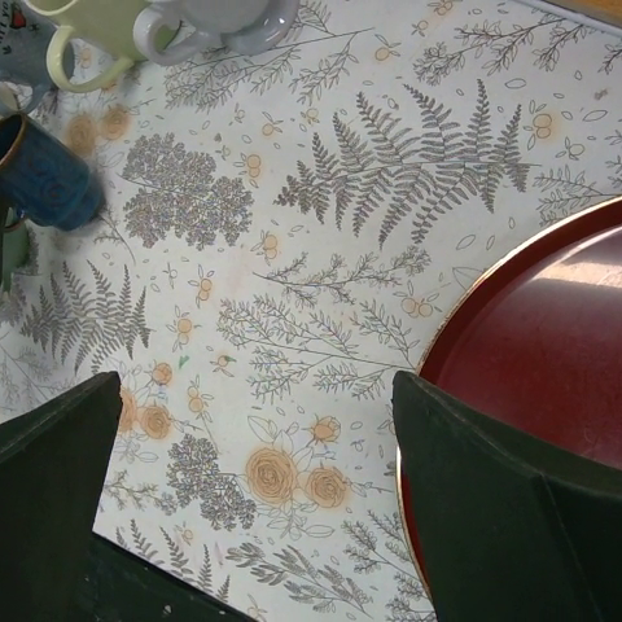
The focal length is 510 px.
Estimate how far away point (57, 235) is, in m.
0.457
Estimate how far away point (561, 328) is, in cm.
27.3
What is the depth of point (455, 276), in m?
0.301
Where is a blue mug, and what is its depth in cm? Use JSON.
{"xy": [18, 161], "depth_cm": 35.4}
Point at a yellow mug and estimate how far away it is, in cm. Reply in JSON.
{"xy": [101, 22], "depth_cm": 34.4}
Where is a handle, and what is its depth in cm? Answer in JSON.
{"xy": [65, 35], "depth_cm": 34.3}
